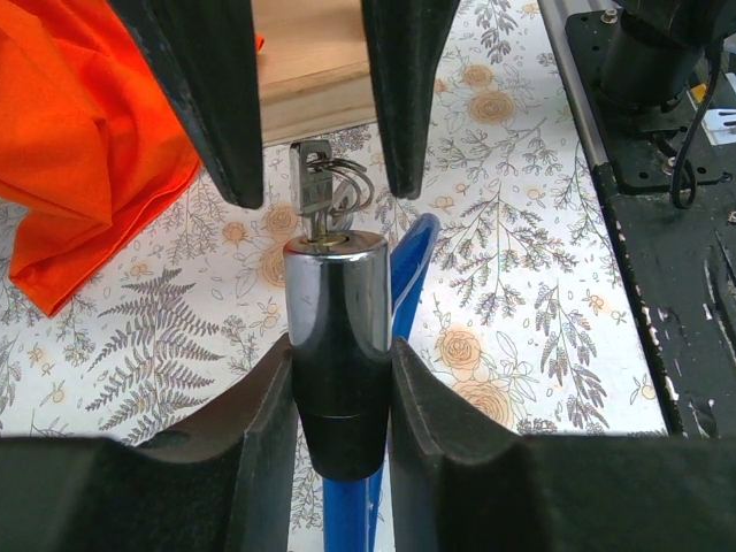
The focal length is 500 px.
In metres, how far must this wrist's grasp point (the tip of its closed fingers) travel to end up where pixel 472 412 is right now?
0.07

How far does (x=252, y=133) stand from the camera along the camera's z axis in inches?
4.32

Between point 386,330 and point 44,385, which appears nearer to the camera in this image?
point 386,330

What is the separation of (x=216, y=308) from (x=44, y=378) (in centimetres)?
13.5

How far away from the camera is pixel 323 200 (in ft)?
0.37

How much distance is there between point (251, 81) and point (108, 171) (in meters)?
0.32

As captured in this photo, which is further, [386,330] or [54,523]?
[386,330]

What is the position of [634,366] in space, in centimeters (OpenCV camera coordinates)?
(16.6, 5.6, 31.1)

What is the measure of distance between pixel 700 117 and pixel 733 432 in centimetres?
21.2

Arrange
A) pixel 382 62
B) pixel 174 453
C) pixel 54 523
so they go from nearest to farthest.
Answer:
pixel 54 523, pixel 174 453, pixel 382 62

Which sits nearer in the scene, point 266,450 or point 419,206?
point 266,450

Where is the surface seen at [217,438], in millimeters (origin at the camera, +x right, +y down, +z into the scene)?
(-22, 24, 72)

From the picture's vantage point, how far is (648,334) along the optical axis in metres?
0.32

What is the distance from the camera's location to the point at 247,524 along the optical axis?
0.06 meters

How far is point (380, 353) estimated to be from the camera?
0.12 m

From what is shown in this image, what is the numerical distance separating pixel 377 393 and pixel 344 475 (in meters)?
0.02

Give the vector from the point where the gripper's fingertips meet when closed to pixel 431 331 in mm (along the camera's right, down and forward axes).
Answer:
(50, 17, 188)

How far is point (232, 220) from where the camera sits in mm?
400

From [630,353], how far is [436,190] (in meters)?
0.18

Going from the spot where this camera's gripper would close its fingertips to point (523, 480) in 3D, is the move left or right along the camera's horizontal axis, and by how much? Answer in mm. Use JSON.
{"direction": "right", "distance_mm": 19}

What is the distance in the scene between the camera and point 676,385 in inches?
11.91

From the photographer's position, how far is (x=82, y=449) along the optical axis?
0.108ft

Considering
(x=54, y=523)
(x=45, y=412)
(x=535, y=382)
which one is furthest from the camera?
(x=45, y=412)

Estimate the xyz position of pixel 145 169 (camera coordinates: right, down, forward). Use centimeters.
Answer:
(-17.9, -8.6, 39.1)

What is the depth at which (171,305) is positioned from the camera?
14.50 inches

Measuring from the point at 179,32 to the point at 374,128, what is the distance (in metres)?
0.36

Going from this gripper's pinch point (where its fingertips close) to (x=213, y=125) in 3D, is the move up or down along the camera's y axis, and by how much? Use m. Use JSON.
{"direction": "up", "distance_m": 0.049}
